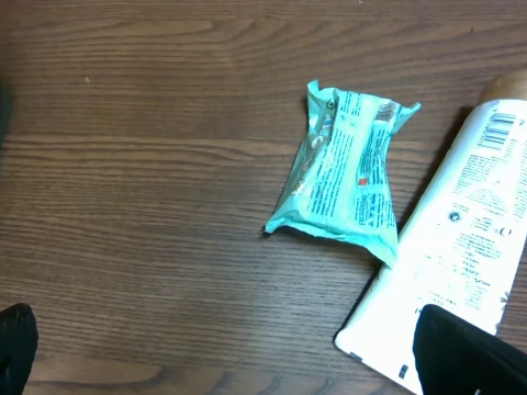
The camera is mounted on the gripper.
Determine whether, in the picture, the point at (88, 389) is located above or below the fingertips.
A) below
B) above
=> A)
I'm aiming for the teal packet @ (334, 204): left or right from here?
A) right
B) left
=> A)
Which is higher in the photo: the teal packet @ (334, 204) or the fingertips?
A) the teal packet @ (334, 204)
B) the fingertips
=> A)
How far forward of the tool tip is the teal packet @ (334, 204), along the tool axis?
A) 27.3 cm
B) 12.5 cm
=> B)
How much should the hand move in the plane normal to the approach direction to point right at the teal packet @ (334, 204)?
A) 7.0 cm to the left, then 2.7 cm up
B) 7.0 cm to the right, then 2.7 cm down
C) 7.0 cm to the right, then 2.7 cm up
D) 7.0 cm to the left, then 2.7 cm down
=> B)
